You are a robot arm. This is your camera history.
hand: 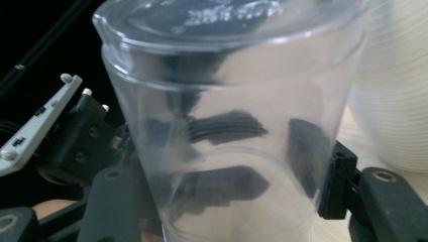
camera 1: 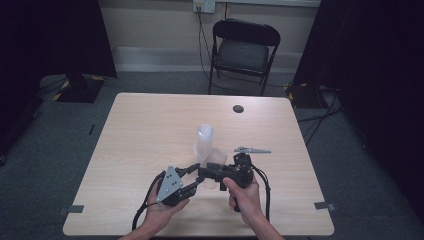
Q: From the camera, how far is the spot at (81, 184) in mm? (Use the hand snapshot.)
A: 141mm
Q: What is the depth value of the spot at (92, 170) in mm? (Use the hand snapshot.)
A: 148mm
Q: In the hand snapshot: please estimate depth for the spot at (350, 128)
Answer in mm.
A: 227mm
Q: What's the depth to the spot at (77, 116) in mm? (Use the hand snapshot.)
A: 146mm
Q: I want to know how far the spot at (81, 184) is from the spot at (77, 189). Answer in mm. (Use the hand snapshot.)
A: 8mm
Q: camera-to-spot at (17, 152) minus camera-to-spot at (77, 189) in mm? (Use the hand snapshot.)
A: -30mm
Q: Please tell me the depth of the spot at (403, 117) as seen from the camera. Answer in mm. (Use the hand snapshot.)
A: 131mm
